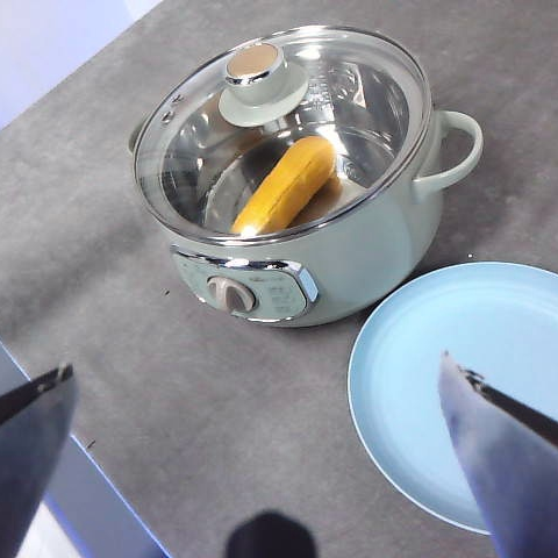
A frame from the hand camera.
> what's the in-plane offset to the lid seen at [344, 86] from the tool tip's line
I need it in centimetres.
7.3 cm to the right, then 6.2 cm up
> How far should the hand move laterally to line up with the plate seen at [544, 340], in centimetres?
21.2 cm to the right
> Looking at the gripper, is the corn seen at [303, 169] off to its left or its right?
right
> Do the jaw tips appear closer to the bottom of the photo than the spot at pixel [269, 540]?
no
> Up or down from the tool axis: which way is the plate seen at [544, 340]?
down
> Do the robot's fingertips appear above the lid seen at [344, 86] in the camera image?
no
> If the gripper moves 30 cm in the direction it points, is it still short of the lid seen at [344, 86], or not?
yes
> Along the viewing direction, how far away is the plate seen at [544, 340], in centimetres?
roughly 39.6 cm
